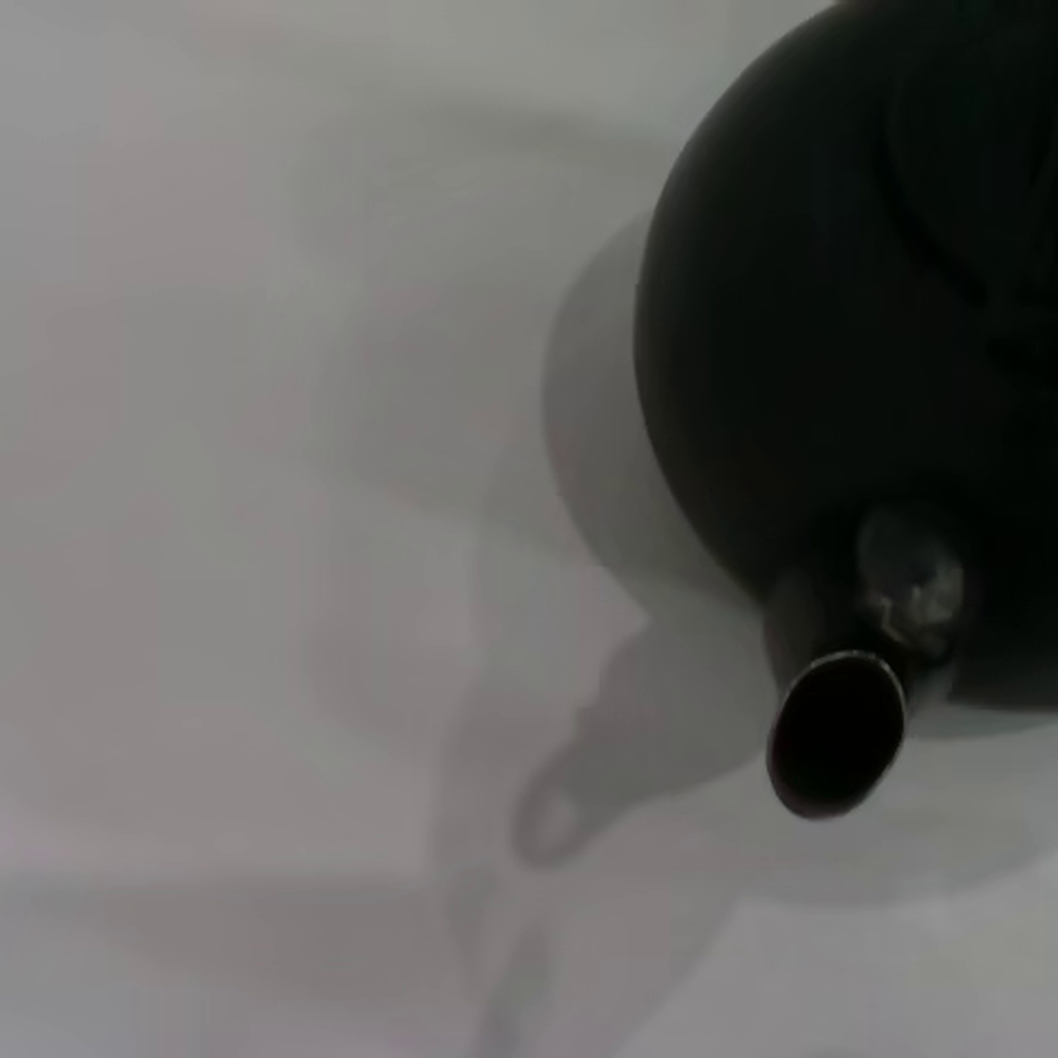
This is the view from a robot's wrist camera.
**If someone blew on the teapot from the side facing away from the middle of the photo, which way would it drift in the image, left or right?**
left

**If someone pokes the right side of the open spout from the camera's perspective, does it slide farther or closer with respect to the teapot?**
farther

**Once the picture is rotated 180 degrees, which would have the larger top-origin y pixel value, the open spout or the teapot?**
the teapot

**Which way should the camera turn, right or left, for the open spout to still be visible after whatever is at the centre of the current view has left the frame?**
right

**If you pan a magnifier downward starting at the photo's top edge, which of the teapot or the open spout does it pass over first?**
the teapot

